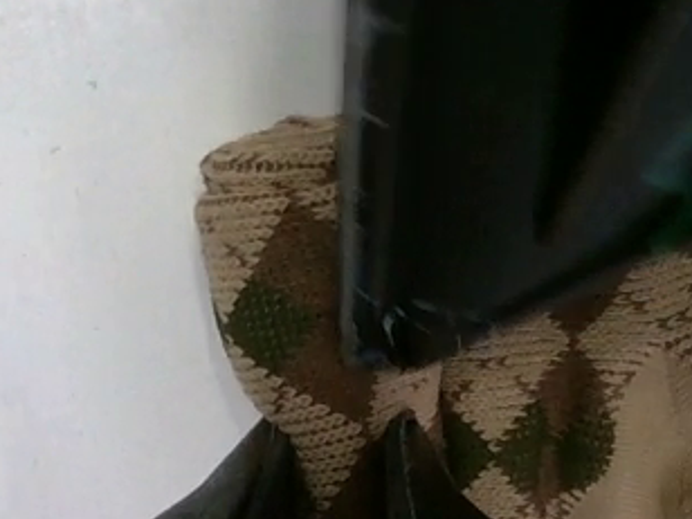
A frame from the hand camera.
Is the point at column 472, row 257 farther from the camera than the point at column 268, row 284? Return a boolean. false
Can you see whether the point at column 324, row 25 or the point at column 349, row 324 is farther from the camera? the point at column 324, row 25
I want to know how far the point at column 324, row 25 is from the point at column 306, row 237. about 4.2 centimeters
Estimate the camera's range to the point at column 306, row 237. about 13.1 centimeters
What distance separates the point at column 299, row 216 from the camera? about 13.1 centimeters
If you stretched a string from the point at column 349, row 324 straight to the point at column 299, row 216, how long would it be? about 1.9 centimeters
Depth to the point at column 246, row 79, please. about 15.3 centimeters
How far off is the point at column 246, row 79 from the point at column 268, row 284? about 4.2 centimeters
